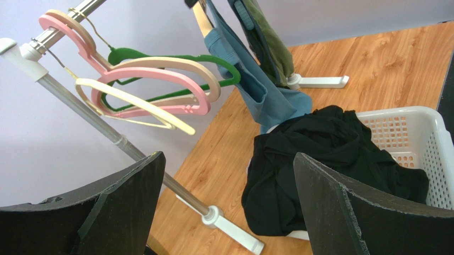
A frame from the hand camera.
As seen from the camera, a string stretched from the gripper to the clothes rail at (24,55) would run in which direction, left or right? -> Left.
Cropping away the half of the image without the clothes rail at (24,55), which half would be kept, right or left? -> Left.
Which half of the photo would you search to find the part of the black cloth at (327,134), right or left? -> Right.
